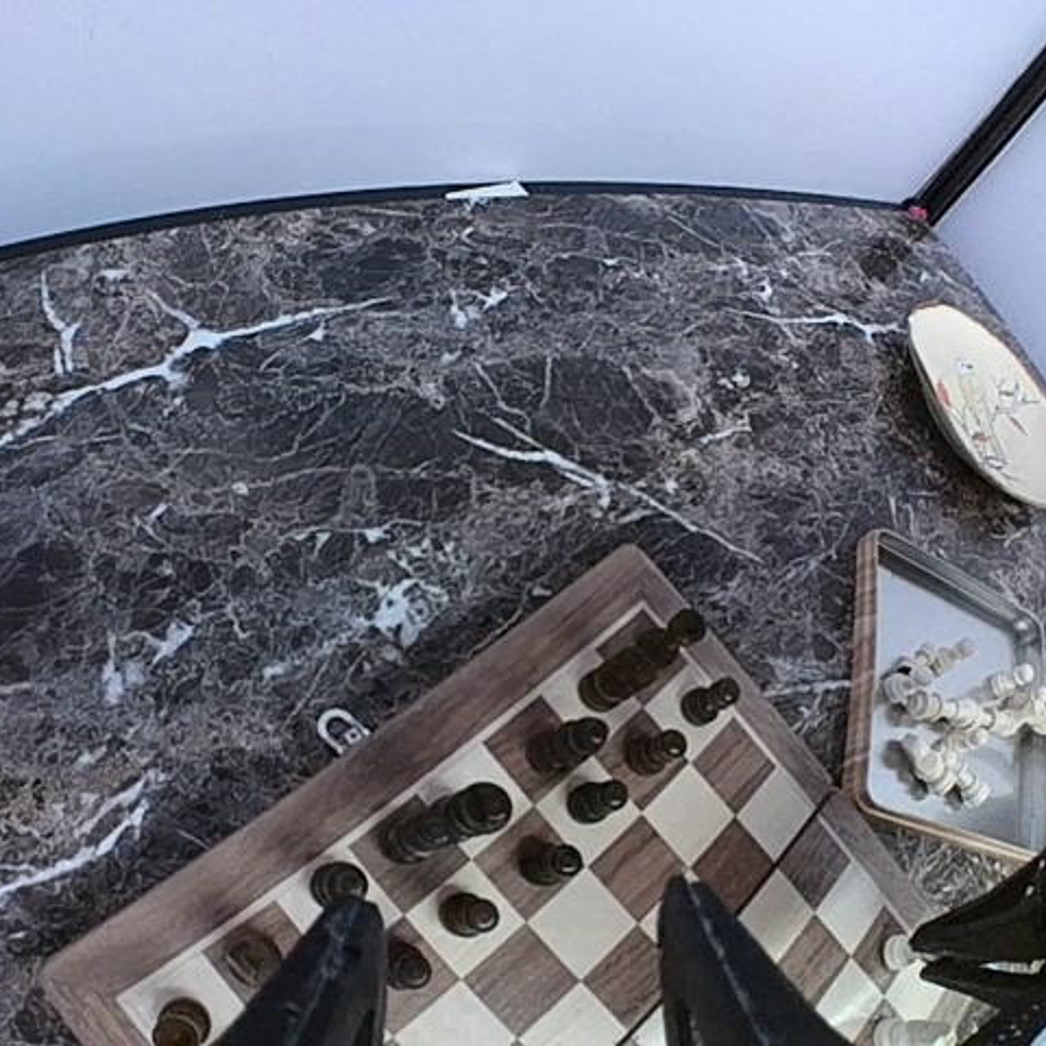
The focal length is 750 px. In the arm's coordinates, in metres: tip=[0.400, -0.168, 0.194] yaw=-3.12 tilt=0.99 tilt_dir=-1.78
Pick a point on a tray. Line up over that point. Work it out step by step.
Tray: at (914, 600)
Going straight down, the gripper lands at: (357, 921)
Error right in the image ≈ 0.313 m
Error up in the image ≈ 0.162 m
Image right, in the arm's axes = (cos(yaw), sin(yaw)) = (cos(-3.12), sin(-3.12)) = (-1.000, -0.022)
Image up, in the arm's axes = (-sin(yaw), cos(yaw)) = (0.022, -1.000)
Move = error right · image right + error up · image up = 0.313 · (-1.000, -0.022) + 0.162 · (0.022, -1.000) = (-0.309, -0.169) m
Goal = tip + move = (0.400, -0.168) + (-0.309, -0.169) = (0.091, -0.337) m
Length of the move = √((-0.309)² + (-0.169)²) = 0.352 m
Lined up to begin with (within 0.02 m)? 0.352 ≥ 0.02, so no
